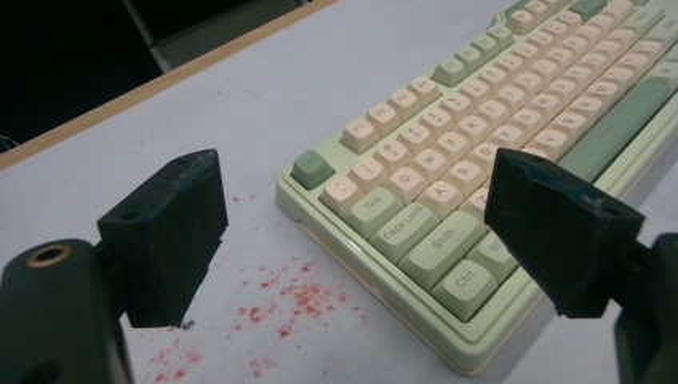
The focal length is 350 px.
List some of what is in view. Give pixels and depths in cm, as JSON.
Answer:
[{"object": "Ctrl key", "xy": [466, 287], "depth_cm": 13.9}]

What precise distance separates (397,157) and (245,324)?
0.118 m

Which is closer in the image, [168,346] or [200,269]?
[200,269]

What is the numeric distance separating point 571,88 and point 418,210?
0.425 feet

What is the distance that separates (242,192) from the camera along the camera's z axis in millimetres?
246

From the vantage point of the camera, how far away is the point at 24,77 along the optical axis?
55.27 inches

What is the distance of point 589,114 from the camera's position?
191mm

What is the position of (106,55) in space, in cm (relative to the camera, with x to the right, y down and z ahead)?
(-97.4, -57.3, 143.8)

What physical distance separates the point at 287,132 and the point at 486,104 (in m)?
0.154

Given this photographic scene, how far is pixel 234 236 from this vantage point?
220 mm

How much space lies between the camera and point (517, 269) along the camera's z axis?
147 mm

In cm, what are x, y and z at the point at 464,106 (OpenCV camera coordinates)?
(7.6, -5.2, 20.9)

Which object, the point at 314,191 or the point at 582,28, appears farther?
the point at 582,28

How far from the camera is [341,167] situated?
202 millimetres

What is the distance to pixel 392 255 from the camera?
0.157m

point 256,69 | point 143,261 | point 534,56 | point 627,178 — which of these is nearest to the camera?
point 143,261

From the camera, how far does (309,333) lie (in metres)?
0.166

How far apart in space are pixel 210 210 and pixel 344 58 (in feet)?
1.008
